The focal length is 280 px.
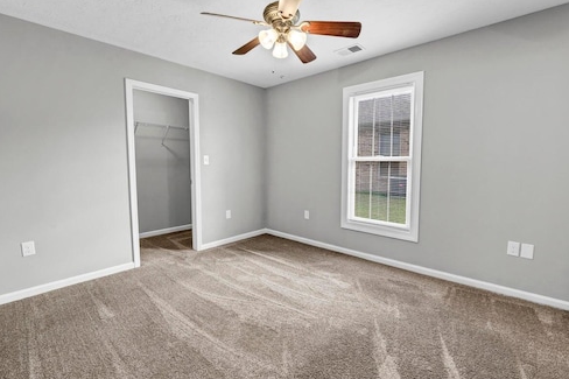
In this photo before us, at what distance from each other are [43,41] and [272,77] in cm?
246

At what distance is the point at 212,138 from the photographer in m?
3.87

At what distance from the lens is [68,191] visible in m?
2.74

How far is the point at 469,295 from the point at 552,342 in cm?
66

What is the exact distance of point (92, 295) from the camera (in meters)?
2.60

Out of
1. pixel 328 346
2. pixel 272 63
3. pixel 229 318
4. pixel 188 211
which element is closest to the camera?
pixel 328 346

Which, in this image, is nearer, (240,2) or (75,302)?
(240,2)

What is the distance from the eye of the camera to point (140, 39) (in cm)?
277

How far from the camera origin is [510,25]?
2247 millimetres

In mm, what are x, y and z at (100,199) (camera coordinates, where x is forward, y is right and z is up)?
(2961, -1928, -101)

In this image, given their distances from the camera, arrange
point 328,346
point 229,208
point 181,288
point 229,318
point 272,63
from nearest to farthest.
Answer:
point 328,346
point 229,318
point 181,288
point 272,63
point 229,208

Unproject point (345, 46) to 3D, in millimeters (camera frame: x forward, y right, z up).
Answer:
(2831, 652, 1522)

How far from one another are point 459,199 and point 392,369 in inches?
69.9

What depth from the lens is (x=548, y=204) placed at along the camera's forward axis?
86.6 inches

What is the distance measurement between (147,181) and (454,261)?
14.6 ft

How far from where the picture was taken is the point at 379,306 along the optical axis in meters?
2.35

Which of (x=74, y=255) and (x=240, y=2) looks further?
(x=74, y=255)

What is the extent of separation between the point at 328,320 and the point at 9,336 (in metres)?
2.26

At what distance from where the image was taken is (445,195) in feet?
9.03

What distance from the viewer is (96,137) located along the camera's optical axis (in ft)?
9.43

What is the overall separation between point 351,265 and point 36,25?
3.91 m

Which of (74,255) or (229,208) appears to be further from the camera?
(229,208)

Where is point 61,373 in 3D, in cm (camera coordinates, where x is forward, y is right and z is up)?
(167, -128, -106)
